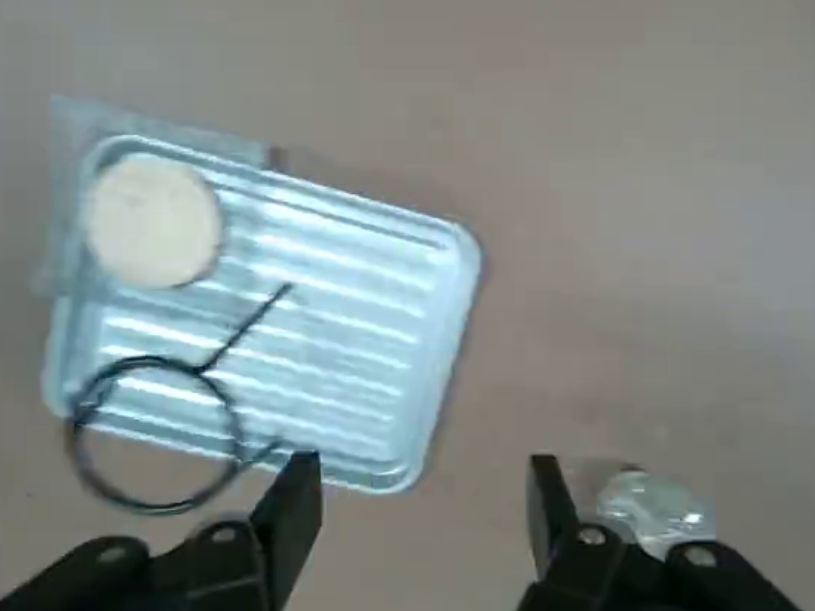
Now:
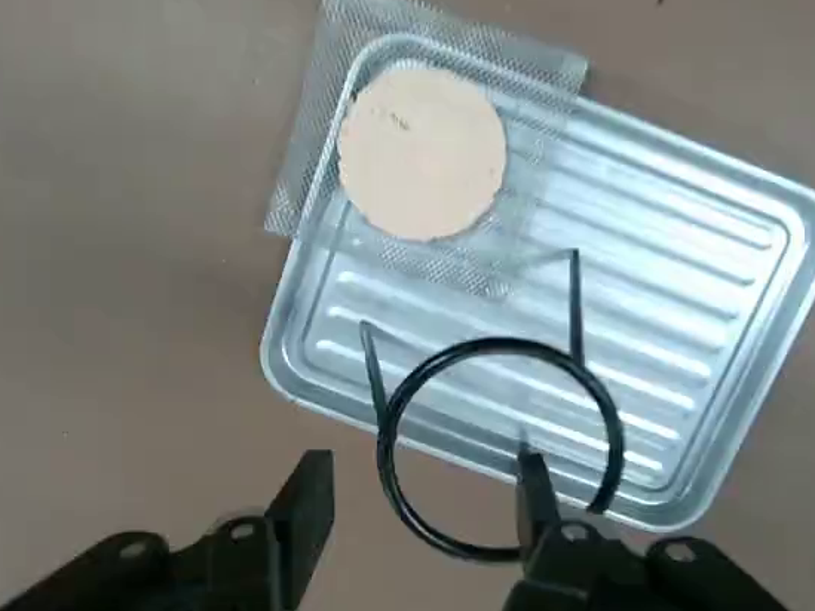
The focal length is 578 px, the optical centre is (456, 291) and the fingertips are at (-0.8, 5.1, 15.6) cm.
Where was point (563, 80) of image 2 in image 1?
[250, 160]
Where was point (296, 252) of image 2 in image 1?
[64, 307]
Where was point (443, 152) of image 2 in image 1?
[169, 220]
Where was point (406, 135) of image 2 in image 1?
[138, 210]
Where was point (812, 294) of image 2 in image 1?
[469, 298]
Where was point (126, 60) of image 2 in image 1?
out of view
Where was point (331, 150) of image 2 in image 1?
[83, 227]
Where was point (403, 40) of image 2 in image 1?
[126, 141]
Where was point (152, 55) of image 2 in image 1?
out of view
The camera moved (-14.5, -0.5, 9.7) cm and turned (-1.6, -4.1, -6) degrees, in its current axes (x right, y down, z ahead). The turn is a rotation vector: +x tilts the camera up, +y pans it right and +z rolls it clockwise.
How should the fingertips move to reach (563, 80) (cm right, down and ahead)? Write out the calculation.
Match in image 1: (250, 160)
Lens distortion: small
Corrected for the turn = (250, 160) rotated by (1.6, 4.1, 6) degrees = (309, 128)
Disparity in x = 309 − 563 = -254 px
Pixels from centre = 309 − 456 = -147 px
Depth = (focal length × move right − pixels from centre × move ahead) ÷ disparity = (578 × (-14.5) − (-147) × 9.7) ÷ (-254) = (-8381 − (-1425.9)) ÷ (-254) = -6955.1 ÷ (-254) = 27.4 cm
Right of the camera = (x − centre x) × depth ÷ focal length = (563 − 456) × 27.4 ÷ 578 = 5.1 cm
Down from the camera = (y − centre y) × depth ÷ focal length = (80 − 291) × 27.4 ÷ 578 = -10.0 cm
From the fingertips = (right, down, depth) − fingertips = (5.1, -10.0, 27.4) − (-0.8, 5.1, 15.6) = (5.9, -15.1, 11.8) cm
Between the fingers? no
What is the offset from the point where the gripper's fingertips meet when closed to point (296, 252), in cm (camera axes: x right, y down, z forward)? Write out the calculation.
Match in image 1: (64, 307)
Lens distortion: small
Corrected for the turn = (64, 307) rotated by (1.6, 4.1, 6) degrees = (123, 253)
Disparity in x = 123 − 296 = -173 px
Pixels from centre = 123 − 456 = -333 px
Depth = (focal length × move right − pixels from centre × move ahead) ÷ disparity = (578 × (-14.5) − (-333) × 9.7) ÷ (-173) = (-8381 − (-3230.1)) ÷ (-173) = -5150.9 ÷ (-173) = 29.8 cm
Right of the camera = (x − centre x) × depth ÷ focal length = (296 − 456) × 29.8 ÷ 578 = -8.2 cm
Down from the camera = (y − centre y) × depth ÷ focal length = (252 − 291) × 29.8 ÷ 578 = -2.0 cm
From the fingertips = (right, down, depth) − fingertips = (-8.2, -2.0, 29.8) − (-0.8, 5.1, 15.6) = (-7.4, -7.1, 14.2) cm
Between the fingers? no
